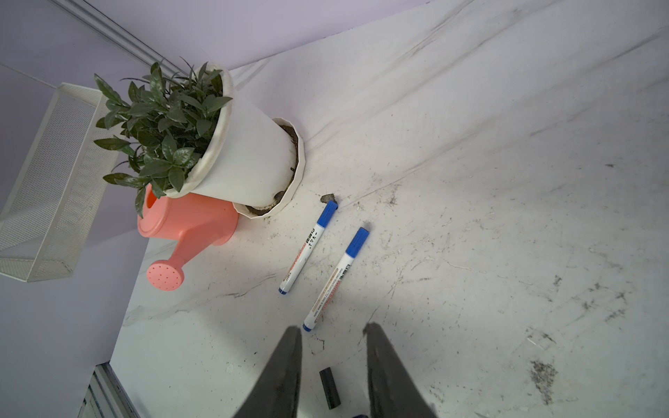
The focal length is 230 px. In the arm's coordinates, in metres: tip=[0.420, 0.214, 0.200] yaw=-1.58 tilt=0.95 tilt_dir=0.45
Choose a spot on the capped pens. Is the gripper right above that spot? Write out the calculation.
Capped pens: at (308, 250)
Going straight down, the gripper lands at: (423, 315)
Error right in the image ≈ -0.135 m
Error up in the image ≈ 0.069 m
Image right, in the arm's axes = (cos(yaw), sin(yaw)) = (cos(-1.58), sin(-1.58)) = (-0.009, -1.000)
Image up, in the arm's axes = (-sin(yaw), cos(yaw)) = (1.000, -0.009)
Move = error right × image right + error up × image up = -0.135 × (-0.009, -1.000) + 0.069 × (1.000, -0.009) = (0.070, 0.134) m
Goal = tip + move = (0.420, 0.214) + (0.070, 0.134) = (0.490, 0.348) m
Distance to move = √(0.070² + 0.134²) = 0.151 m
Lined up (within 0.02 m)? 0.151 ≥ 0.02, so no
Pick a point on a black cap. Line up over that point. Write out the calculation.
Black cap: at (330, 386)
Going straight down, the gripper lands at: (423, 315)
Error right in the image ≈ -0.104 m
Error up in the image ≈ -0.071 m
Image right, in the arm's axes = (cos(yaw), sin(yaw)) = (cos(-1.58), sin(-1.58)) = (-0.009, -1.000)
Image up, in the arm's axes = (-sin(yaw), cos(yaw)) = (1.000, -0.009)
Move = error right × image right + error up × image up = -0.104 × (-0.009, -1.000) + (-0.071) × (1.000, -0.009) = (-0.070, 0.105) m
Goal = tip + move = (0.420, 0.214) + (-0.070, 0.105) = (0.350, 0.319) m
Distance to move = √((-0.070)² + 0.105²) = 0.126 m
Lined up before moving (within 0.02 m)? 0.126 ≥ 0.02, so no
